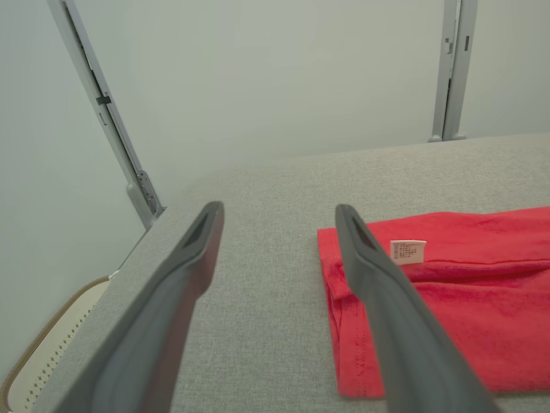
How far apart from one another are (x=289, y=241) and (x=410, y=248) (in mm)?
133

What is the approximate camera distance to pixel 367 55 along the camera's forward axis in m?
0.738

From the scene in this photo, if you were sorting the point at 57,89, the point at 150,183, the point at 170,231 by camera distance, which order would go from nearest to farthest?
the point at 170,231 < the point at 57,89 < the point at 150,183

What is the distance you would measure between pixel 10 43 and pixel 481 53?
3.577ft

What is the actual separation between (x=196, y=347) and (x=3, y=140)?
1.850ft

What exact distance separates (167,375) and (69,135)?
0.775m

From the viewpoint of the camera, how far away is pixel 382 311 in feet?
0.235

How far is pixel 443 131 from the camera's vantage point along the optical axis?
829mm

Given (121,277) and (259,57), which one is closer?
(121,277)

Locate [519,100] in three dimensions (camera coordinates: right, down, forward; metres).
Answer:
(0.687, -0.296, 0.759)

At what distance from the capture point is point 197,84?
0.806 metres

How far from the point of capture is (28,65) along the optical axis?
0.547 m

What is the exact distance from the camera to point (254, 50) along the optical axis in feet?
2.457

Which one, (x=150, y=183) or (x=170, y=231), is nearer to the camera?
(x=170, y=231)

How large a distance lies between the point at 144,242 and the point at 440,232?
37.5 centimetres

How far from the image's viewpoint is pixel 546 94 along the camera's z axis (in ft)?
2.441

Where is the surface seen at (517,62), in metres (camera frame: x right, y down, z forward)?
(0.645, -0.381, 0.712)

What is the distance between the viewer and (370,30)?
70.5cm

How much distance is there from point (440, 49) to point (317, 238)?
0.725 meters

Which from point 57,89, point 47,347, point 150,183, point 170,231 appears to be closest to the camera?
point 170,231

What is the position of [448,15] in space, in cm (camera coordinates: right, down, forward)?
(43.5, -47.9, 67.2)

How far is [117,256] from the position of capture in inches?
30.67
